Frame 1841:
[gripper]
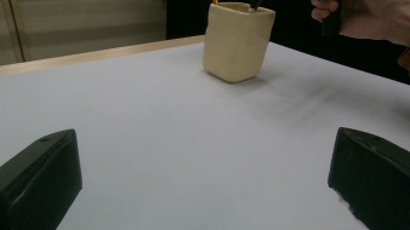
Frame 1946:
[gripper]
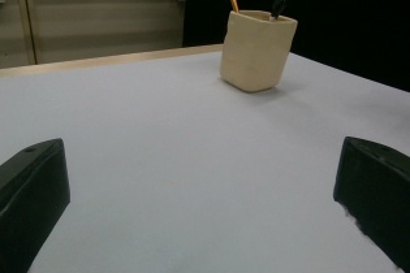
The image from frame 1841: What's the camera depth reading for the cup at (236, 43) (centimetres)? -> ~38.5 centimetres
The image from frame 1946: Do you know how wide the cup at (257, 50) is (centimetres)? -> ~10.1 centimetres
